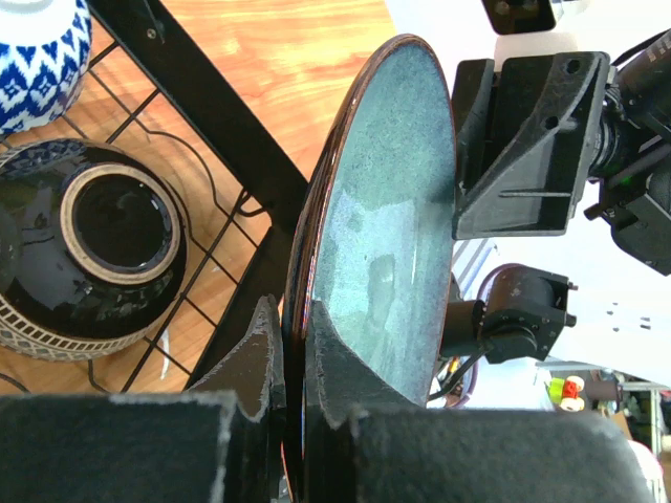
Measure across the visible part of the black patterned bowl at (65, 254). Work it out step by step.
Real size: about 9.9 cm
Edges: (63, 139), (63, 359)
Size in the image = 359 - 139 = 220 px
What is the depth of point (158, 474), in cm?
3.1
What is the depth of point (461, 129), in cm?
26.6
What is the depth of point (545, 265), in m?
0.749
